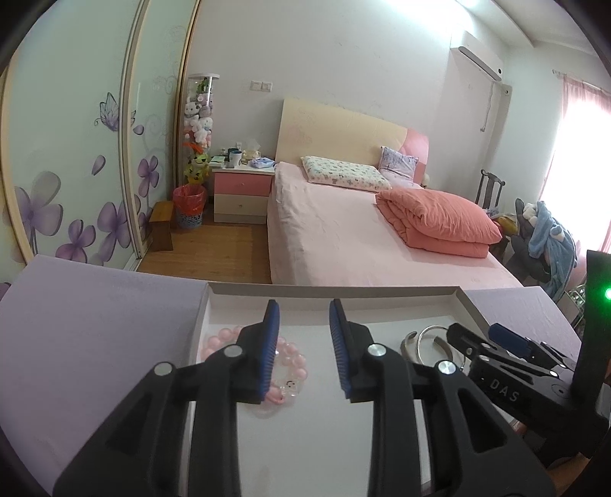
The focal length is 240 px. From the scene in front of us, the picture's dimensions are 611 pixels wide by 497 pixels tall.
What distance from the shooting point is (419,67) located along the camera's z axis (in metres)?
1.564

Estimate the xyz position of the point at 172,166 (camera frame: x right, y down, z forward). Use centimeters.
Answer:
(-111.4, -69.9, 166.5)

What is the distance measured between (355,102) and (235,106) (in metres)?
1.027

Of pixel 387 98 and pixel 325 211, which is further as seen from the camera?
pixel 387 98

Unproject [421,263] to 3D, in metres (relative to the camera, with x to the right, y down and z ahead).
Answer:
(0.548, 0.064, 1.002)

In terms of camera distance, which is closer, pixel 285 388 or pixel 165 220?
pixel 285 388

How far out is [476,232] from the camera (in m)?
1.042

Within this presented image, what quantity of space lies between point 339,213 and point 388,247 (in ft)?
1.118

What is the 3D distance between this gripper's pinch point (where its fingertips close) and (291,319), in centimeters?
10.5

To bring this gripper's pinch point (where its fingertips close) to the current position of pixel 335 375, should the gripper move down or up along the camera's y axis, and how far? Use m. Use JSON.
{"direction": "down", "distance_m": 0.076}

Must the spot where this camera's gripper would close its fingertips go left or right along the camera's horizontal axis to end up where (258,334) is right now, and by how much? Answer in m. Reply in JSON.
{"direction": "left", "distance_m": 0.018}

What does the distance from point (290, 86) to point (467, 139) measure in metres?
2.081

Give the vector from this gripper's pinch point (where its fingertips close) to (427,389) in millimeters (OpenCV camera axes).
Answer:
(43, 14, -67)

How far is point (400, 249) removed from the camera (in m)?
1.066

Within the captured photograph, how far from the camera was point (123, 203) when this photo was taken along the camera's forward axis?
3.311ft

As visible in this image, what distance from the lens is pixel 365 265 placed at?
90.8 centimetres

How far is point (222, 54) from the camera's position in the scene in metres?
1.317

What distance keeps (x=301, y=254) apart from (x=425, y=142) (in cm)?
196.0

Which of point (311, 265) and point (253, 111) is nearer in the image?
point (311, 265)

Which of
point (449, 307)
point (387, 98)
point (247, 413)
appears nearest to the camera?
point (247, 413)

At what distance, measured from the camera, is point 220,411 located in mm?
49

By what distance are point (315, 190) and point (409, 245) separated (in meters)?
0.697

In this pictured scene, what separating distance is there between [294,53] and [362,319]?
2053 millimetres

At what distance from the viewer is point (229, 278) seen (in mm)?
1301

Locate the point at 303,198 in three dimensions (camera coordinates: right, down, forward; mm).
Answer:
(-7, -292, 1329)

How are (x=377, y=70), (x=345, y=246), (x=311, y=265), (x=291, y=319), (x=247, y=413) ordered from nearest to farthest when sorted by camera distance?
1. (x=247, y=413)
2. (x=291, y=319)
3. (x=311, y=265)
4. (x=345, y=246)
5. (x=377, y=70)

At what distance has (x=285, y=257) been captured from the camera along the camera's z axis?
100.6cm
